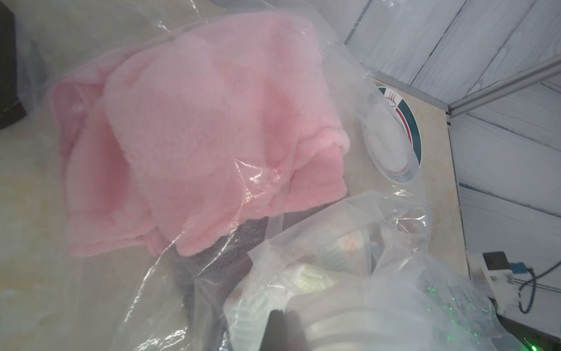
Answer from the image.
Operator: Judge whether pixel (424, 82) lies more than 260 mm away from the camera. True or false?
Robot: true
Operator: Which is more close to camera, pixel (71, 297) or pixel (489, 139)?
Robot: pixel (71, 297)
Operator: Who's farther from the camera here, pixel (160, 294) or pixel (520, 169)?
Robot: pixel (520, 169)
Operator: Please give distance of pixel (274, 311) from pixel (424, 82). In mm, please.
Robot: 620 mm
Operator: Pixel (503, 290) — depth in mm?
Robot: 290 mm
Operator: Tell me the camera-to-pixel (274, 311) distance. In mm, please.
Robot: 89 mm
